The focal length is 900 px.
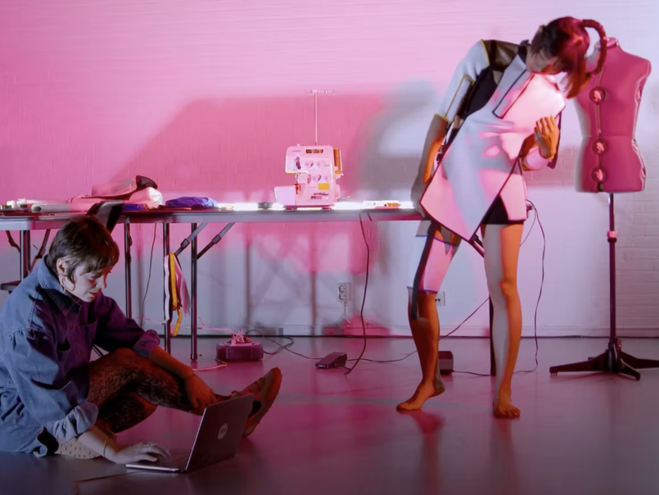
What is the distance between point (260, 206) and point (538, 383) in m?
1.45

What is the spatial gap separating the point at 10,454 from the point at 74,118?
3.18 meters

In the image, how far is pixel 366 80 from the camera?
5.41 metres

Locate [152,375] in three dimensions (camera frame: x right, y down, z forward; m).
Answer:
(-0.52, 0.38, 2.66)

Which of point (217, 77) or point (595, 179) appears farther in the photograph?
point (217, 77)

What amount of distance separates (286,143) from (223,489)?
10.9 feet

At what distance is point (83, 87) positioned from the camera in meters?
5.52

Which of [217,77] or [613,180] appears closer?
[613,180]

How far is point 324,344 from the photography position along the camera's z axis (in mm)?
5201

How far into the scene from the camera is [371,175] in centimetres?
546

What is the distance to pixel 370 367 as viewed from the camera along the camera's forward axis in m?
4.48

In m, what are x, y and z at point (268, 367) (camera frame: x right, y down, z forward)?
(-0.30, 0.59, 4.46)

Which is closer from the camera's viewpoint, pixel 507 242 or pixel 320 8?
pixel 507 242

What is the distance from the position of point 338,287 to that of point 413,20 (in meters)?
1.65

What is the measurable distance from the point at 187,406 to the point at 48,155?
330 cm

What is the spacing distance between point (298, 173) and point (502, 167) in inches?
59.0

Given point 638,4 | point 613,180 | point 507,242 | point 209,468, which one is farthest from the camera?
point 638,4

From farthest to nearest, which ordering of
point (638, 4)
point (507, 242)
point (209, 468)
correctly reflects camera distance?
point (638, 4) > point (507, 242) > point (209, 468)

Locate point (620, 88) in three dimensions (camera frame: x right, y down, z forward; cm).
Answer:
(131, -72, 414)

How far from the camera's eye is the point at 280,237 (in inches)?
218

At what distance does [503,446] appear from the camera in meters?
2.91

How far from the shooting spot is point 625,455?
2833mm

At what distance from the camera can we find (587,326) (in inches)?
214
